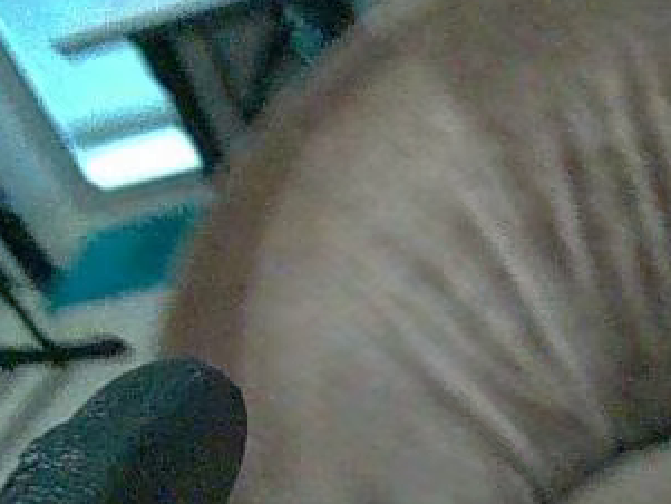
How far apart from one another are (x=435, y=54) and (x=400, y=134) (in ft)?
0.220

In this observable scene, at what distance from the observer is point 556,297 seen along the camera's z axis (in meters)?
0.639

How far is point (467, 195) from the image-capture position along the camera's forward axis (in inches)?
24.69

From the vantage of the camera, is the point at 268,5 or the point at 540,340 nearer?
the point at 540,340

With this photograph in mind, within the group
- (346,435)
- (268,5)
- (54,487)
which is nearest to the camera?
(54,487)

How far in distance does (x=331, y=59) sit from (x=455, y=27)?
9.6cm

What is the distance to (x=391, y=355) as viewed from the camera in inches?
23.10

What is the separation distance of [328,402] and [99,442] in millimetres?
484

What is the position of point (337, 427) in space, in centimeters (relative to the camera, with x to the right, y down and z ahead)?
(0.3, 10.7, 55.4)

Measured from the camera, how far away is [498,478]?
63.0cm

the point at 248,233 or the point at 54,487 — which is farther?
the point at 248,233

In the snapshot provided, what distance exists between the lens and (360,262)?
1.952ft

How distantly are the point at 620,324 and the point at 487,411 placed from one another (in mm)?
121

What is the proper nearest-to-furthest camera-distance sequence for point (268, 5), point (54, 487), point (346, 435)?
point (54, 487), point (346, 435), point (268, 5)

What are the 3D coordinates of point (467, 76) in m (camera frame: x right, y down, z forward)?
(0.093, -0.121, 0.643)

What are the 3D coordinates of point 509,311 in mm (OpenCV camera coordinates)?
(123, 41, 631)

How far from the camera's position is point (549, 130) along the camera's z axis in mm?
631

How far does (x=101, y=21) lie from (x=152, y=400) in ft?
3.049

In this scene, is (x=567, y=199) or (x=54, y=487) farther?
(x=567, y=199)

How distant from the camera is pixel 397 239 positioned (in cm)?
60.8

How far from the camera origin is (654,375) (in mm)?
659

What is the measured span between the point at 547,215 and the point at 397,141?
11.6cm

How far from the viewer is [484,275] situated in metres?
0.626
